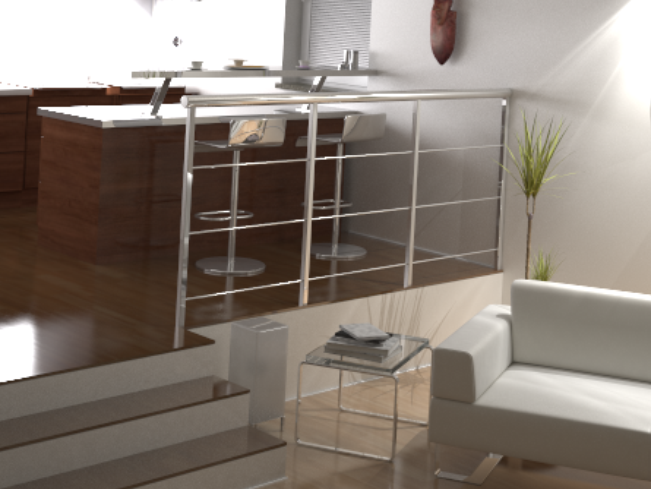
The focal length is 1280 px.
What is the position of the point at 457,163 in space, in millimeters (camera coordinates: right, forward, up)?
(790, 7726, 485)

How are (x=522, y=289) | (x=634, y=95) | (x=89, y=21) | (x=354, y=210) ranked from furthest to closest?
(x=89, y=21) > (x=354, y=210) > (x=634, y=95) > (x=522, y=289)

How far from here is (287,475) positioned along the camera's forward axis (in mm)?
5602

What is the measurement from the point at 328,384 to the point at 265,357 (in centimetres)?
84

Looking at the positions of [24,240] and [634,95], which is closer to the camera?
[634,95]

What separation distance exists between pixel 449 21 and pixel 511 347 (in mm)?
2403

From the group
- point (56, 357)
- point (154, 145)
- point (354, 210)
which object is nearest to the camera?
point (56, 357)

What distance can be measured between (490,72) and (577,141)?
72 centimetres

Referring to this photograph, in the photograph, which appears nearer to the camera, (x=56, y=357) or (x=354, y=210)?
(x=56, y=357)

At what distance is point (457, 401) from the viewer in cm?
542

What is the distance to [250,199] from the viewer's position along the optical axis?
25.7 feet

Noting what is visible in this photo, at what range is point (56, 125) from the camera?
7.37 metres

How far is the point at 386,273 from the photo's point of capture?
7326 millimetres

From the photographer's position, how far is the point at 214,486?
209 inches

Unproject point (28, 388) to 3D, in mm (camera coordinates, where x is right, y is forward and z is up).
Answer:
(-1151, 5218, -540)

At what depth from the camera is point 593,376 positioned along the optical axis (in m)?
5.75

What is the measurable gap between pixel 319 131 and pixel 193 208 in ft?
3.44

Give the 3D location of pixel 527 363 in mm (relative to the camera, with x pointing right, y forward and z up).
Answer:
(905, 5932, -518)

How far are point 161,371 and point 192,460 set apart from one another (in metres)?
0.51

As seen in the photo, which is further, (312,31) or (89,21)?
(89,21)

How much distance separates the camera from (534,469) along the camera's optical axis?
228 inches

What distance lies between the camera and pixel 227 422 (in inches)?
222

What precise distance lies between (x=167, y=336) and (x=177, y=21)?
4.23 m
